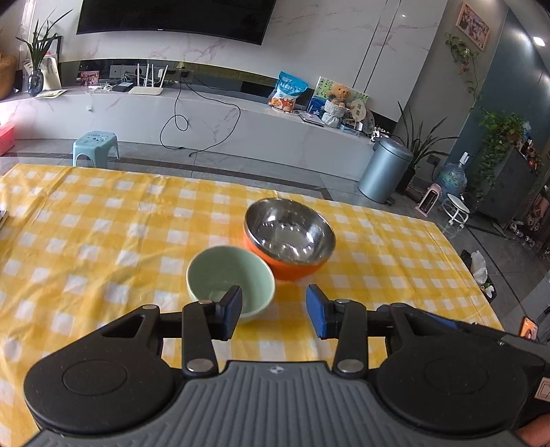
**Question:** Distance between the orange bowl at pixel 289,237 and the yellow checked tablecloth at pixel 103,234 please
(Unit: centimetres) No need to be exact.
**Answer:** Around 28cm, point to point.

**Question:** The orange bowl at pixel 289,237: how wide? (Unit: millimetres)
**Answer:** Maybe 125mm.

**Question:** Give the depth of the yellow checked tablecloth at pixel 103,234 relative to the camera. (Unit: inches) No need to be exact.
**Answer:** The depth is 12in.

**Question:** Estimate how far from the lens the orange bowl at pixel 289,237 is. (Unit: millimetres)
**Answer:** I'd estimate 367mm.

